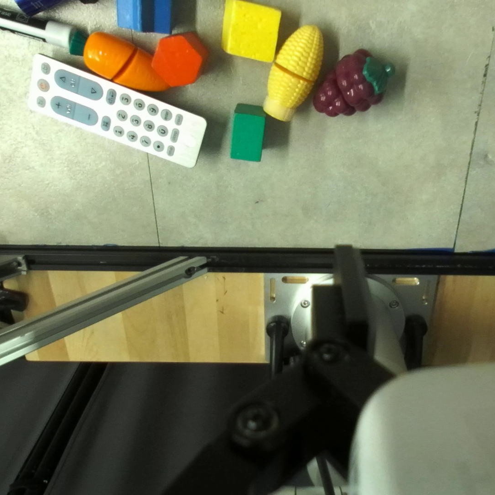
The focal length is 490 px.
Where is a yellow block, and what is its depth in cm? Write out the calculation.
Pixel: (251, 21)
Edges: (223, 26), (277, 34)
Span in pixels = sqrt((277 - 223)**2 + (34 - 26)**2) = 55 px
Physical span ~ 4.3 cm
Depth = focal length * physical span / span in pixels = 490 * 4.3 / 55 = 38.3 cm
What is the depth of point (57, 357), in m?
0.58
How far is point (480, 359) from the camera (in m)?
0.59
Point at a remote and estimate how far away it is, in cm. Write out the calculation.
Pixel: (79, 98)
Edges: (31, 80), (201, 144)
Span in pixels = sqrt((201 - 31)**2 + (144 - 80)**2) = 182 px
Physical span ~ 14.9 cm
Depth = focal length * physical span / span in pixels = 490 * 14.9 / 182 = 40.1 cm
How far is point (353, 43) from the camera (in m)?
0.42
